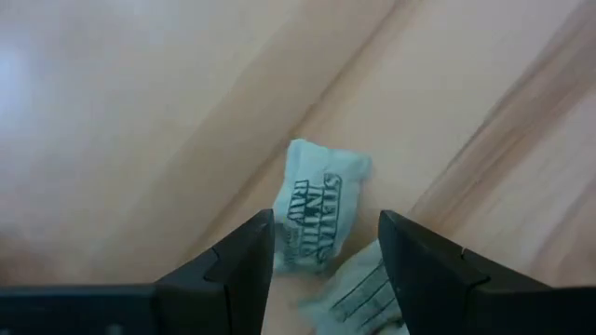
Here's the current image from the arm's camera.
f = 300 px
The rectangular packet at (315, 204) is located 0.8 centimetres from the end effector's fingertips.
